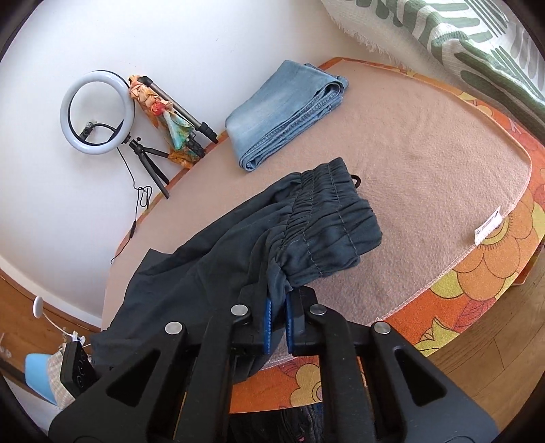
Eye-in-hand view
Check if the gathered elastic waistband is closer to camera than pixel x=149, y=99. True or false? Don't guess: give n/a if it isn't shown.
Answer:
True
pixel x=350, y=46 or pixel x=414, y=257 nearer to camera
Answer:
Pixel x=414, y=257
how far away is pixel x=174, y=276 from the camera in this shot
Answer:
30.4 centimeters
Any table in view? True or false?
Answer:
True
